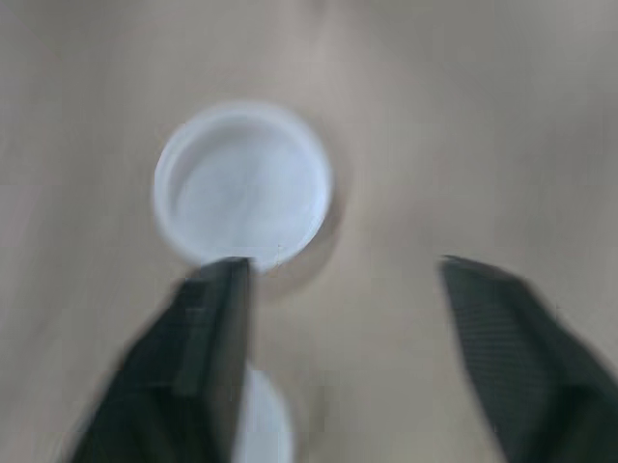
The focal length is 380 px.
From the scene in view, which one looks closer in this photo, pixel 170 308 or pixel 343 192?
pixel 170 308

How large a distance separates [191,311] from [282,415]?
0.088m

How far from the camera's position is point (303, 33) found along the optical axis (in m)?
0.165

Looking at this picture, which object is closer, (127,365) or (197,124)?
(127,365)

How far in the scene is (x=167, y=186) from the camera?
0.153 meters

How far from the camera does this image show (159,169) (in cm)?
15.3

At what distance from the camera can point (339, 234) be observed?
15.3cm

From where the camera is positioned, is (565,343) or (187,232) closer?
(565,343)

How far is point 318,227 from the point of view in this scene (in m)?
0.153

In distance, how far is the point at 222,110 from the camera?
0.520 feet

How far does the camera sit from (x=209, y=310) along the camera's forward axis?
6.8cm

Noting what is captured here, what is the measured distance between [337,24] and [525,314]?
0.149 meters

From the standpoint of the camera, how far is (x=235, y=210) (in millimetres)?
153

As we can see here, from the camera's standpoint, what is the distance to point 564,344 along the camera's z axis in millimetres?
64

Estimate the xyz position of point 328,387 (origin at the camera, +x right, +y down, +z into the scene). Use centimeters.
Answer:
(0.7, 5.5, 13.6)

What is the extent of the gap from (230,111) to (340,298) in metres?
0.090

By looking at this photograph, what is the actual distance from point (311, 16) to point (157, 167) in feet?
0.311

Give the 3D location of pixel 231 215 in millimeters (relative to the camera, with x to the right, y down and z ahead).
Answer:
(-32, -8, 153)

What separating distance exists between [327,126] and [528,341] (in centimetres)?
11.8

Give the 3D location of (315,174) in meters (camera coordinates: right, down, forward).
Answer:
(0.002, -0.025, 0.156)

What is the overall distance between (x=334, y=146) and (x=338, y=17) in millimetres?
61
